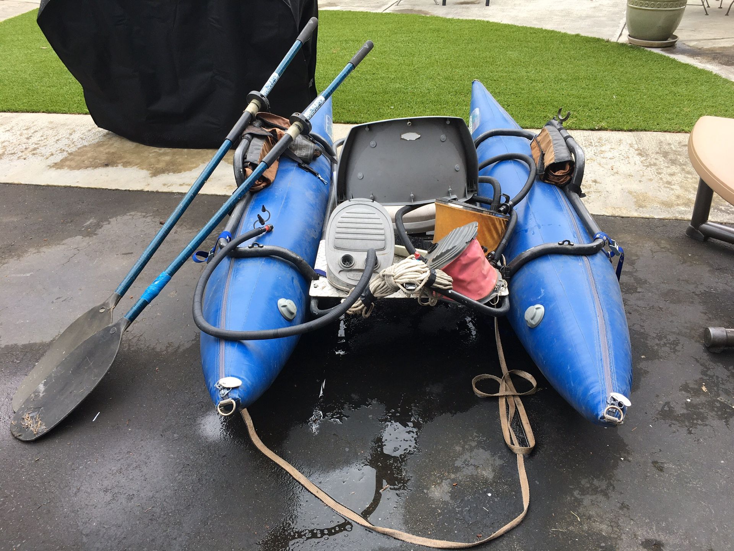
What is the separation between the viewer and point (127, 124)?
5656 millimetres

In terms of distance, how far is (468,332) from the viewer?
3.21m

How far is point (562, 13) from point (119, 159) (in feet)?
29.5

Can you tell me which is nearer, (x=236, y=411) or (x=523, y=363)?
(x=236, y=411)

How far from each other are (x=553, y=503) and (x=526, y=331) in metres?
0.81

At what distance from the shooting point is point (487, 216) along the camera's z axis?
2865 mm

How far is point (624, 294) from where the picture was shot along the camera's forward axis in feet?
11.5

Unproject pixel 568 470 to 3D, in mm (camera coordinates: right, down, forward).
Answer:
(960, 927, 2416)

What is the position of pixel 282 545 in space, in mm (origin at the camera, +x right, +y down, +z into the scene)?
(-365, 1161, 2184)

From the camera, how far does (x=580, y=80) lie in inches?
265

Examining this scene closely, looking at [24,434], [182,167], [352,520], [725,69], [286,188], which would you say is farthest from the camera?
[725,69]

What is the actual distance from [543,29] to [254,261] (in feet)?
28.0

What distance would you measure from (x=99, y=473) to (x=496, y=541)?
1.90 meters

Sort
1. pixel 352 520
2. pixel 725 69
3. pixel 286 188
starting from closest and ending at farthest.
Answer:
1. pixel 352 520
2. pixel 286 188
3. pixel 725 69

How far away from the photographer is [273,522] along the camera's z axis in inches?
89.0

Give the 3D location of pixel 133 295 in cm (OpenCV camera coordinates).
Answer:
(-169, 15, 367)

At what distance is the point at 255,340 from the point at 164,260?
1974mm

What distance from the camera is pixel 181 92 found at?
17.4 feet

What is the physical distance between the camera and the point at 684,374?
2896mm

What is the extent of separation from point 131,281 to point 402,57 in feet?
20.4

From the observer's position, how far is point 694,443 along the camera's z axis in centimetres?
251

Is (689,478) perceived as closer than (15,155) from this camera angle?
Yes

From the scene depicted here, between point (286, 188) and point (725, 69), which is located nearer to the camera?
point (286, 188)
